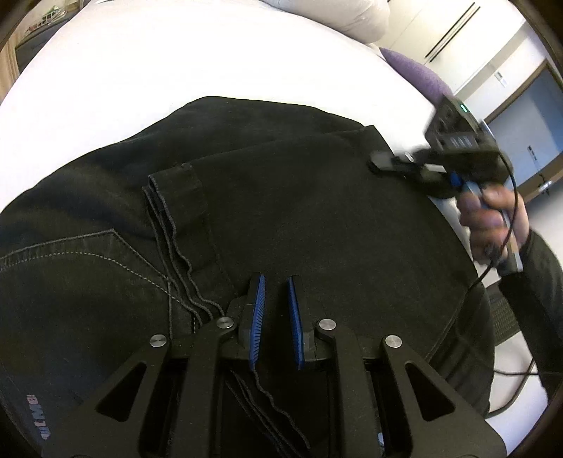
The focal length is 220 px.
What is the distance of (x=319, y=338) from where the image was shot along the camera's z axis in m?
0.072

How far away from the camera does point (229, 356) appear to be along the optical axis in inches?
2.51

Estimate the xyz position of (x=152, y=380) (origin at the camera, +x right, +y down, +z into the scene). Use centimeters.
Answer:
(-3.8, 4.5, 4.6)

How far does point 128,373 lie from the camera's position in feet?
0.153

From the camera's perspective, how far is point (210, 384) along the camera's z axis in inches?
1.85

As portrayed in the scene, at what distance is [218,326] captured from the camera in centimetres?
7.5

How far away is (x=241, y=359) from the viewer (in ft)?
0.208

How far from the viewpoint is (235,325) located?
7.7 centimetres

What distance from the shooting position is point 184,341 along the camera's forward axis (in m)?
0.070

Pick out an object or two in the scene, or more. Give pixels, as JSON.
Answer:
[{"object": "leg hems", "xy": [169, 218]}, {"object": "black pants", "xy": [299, 197]}, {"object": "white pillow", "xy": [337, 13]}, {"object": "white bed", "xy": [158, 56]}, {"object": "dark chair", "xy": [503, 317]}, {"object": "purple cushion", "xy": [415, 73]}]
